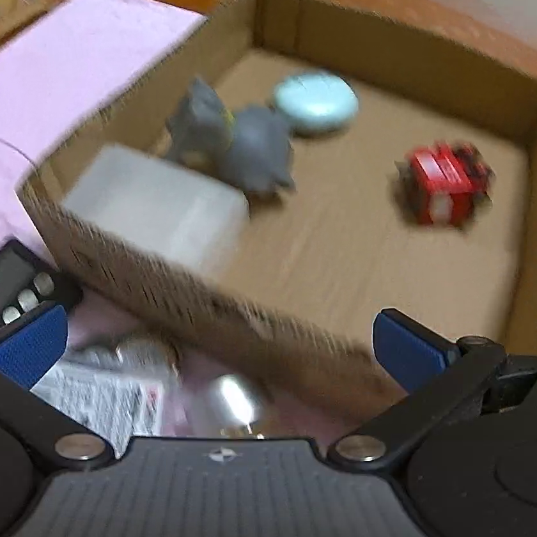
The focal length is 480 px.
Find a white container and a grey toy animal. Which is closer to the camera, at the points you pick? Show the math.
White container: pixel (172, 211), depth ≈ 22.8 cm
Grey toy animal: pixel (246, 145), depth ≈ 25.5 cm
Depths: 22.8 < 25.5
Closer to the camera: white container
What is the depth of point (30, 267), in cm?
26.4
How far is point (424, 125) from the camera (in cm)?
32.5
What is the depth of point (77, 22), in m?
0.438
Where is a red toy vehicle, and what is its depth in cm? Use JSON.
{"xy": [445, 179], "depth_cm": 24.7}
